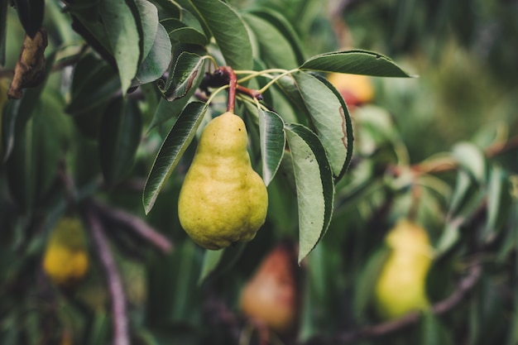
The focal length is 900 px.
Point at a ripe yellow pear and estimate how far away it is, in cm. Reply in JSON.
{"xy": [223, 188], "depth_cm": 58.9}
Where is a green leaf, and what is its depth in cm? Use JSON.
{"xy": [311, 185], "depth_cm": 59.6}
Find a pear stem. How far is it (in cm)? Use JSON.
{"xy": [231, 87], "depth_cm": 60.5}
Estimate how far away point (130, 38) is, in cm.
56.7
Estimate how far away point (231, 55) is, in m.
0.66
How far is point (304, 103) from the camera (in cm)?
63.5
